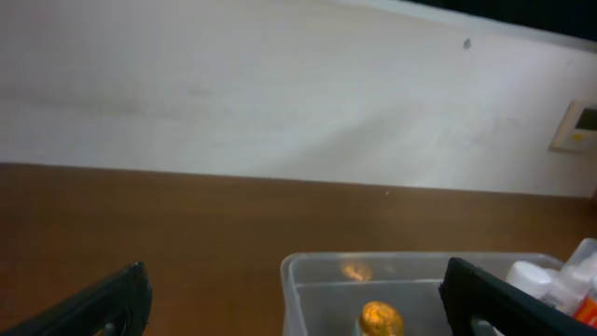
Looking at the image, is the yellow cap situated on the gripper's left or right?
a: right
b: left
a
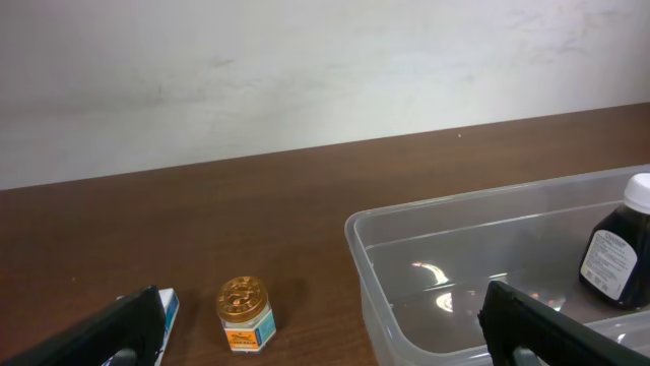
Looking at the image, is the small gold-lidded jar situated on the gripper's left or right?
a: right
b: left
b
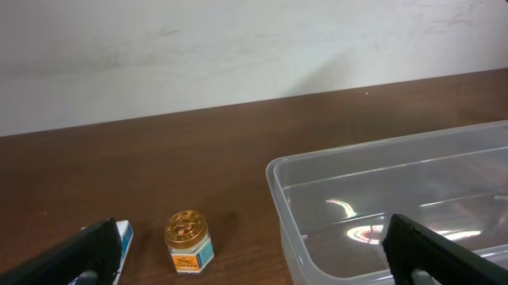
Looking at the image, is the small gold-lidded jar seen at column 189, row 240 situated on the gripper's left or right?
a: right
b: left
b
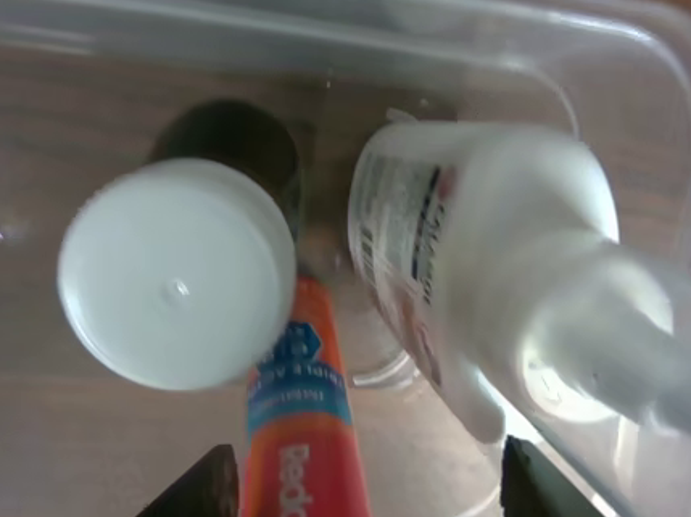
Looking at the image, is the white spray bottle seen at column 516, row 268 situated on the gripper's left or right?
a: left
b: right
b
